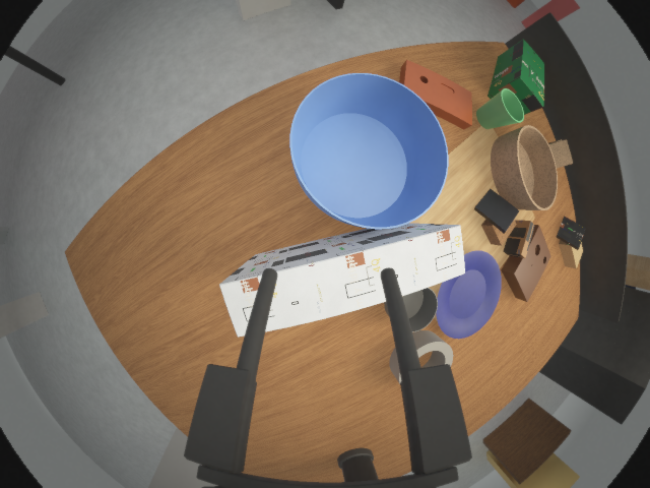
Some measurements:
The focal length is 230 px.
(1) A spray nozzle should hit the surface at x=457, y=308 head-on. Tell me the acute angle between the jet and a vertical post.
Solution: 0 degrees
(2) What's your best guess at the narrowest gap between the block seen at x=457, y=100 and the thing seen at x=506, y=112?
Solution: 3 cm
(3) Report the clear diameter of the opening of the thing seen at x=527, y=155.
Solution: 17 cm
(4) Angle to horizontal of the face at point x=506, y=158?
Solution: 88 degrees
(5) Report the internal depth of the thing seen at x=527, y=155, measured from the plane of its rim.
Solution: 7 cm
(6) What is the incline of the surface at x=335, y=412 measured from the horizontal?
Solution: 0 degrees
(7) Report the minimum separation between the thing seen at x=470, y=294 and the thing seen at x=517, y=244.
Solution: 4 cm
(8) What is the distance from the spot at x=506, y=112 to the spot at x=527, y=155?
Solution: 19 cm
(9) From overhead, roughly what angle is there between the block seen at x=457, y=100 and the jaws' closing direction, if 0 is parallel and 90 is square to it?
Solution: 13 degrees
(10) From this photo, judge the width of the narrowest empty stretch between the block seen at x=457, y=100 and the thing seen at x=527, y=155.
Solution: 8 cm
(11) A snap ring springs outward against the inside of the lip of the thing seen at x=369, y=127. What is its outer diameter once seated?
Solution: 19 cm
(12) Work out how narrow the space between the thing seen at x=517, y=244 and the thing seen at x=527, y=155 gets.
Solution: 2 cm
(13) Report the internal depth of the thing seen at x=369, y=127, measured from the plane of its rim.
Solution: 10 cm
